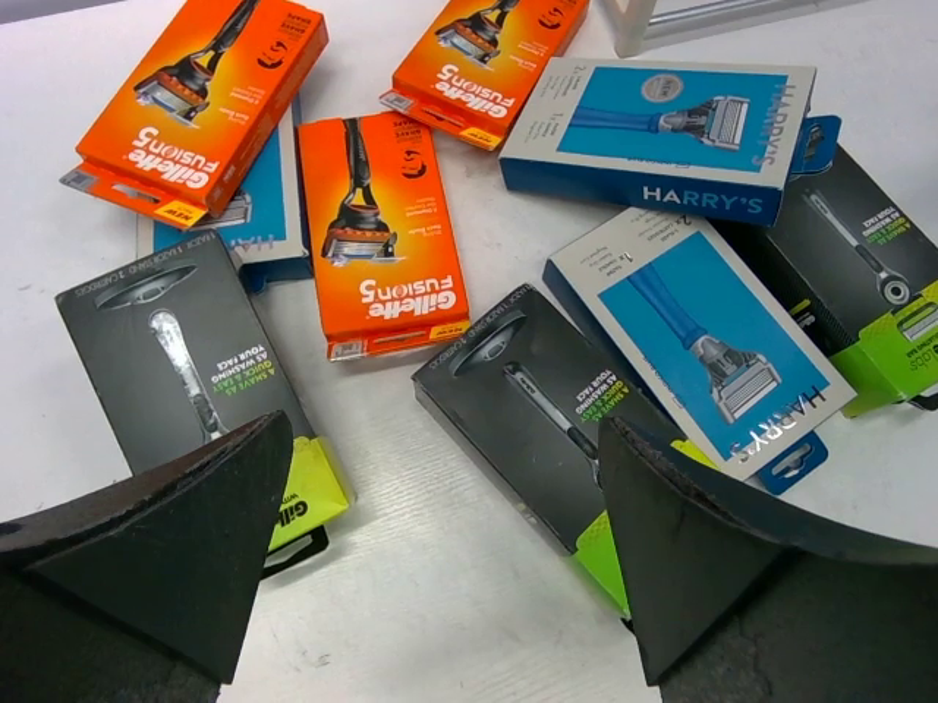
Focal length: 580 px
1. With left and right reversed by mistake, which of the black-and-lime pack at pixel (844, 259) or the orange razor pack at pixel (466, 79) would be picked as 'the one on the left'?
the black-and-lime pack
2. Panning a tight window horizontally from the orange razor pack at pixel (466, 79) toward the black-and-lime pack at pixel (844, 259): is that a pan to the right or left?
right
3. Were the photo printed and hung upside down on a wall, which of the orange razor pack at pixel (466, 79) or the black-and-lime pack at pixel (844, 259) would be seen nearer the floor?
the orange razor pack
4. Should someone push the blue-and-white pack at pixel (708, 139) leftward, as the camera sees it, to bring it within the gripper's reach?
yes
